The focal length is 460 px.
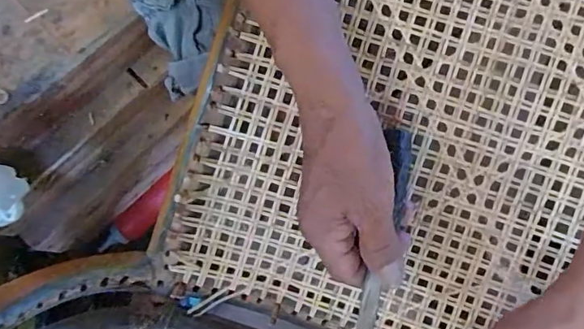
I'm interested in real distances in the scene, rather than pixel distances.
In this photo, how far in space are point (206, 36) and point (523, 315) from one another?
0.291 meters

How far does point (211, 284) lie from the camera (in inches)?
14.18

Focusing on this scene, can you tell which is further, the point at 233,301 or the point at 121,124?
the point at 121,124

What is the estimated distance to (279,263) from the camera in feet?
1.150

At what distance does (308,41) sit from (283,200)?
128 millimetres

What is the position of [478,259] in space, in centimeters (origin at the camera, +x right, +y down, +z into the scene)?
(13.6, 6.9, 32.6)

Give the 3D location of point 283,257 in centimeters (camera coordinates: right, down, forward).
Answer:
(-0.6, 7.0, 34.9)

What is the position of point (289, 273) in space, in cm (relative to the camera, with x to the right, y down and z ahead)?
(-0.1, 8.3, 35.1)

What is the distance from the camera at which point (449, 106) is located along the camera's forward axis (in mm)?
317

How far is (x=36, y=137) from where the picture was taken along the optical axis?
1.470ft

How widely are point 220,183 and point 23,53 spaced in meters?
0.220

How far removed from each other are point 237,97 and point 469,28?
171mm

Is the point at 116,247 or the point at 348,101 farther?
the point at 116,247

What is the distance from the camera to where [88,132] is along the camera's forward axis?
1.532 ft

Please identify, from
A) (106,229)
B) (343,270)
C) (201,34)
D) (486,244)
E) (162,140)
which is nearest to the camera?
(343,270)

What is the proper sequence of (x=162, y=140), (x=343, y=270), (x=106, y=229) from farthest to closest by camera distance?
(x=106, y=229) → (x=162, y=140) → (x=343, y=270)

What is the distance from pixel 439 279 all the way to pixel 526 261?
63 mm

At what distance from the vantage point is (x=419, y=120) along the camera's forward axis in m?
0.321

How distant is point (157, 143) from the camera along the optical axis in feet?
1.737

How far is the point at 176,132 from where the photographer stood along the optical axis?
540mm

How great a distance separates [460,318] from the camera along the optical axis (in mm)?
334

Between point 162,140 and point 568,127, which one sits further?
point 162,140

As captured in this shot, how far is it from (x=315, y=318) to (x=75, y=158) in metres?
0.290
